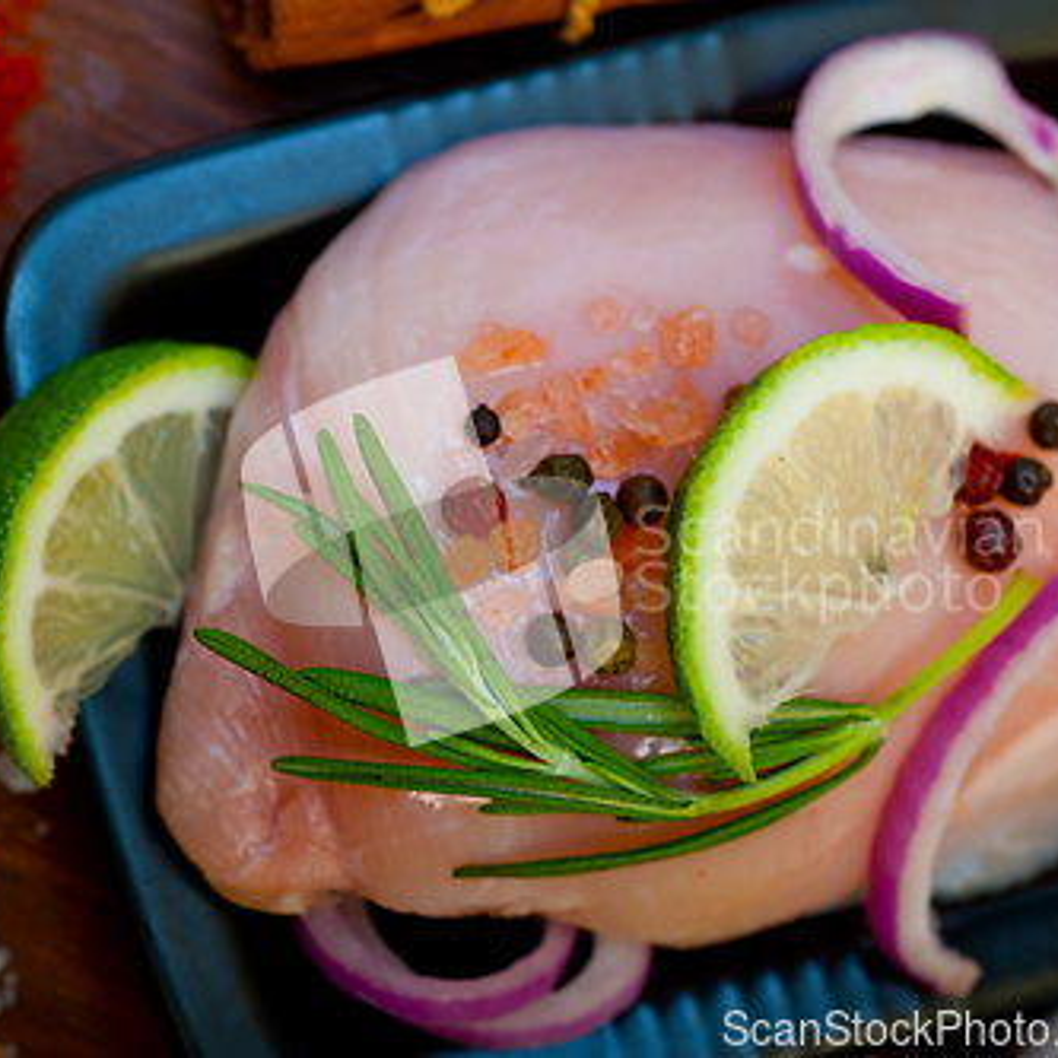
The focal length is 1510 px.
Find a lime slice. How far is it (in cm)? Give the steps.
Pixel: (818, 509)
Endpoints: (687, 697), (938, 332)
Size in pixels = √((938 − 687)² + (697 − 332)²) = 443 px
Real size ≈ 4.8 cm
Depth = focal length × real size / size in pixels = 1510 × 4.8 / 443 = 16.4 cm
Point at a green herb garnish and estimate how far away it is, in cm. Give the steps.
Pixel: (544, 729)
Endpoints: (195, 633), (843, 779)
Size in pixels = √((843 − 195)² + (779 − 633)²) = 664 px
Real size ≈ 7.1 cm
Depth = focal length × real size / size in pixels = 1510 × 7.1 / 664 = 16.1 cm
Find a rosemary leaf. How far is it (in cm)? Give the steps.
Pixel: (678, 843)
Endpoints: (455, 875), (878, 748)
Size in pixels = √((878 − 455)² + (875 − 748)²) = 442 px
Real size ≈ 5.0 cm
Depth = focal length × real size / size in pixels = 1510 × 5.0 / 442 = 17.1 cm
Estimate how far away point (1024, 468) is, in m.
0.176
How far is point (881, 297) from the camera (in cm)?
17.9
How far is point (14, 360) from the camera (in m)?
0.183
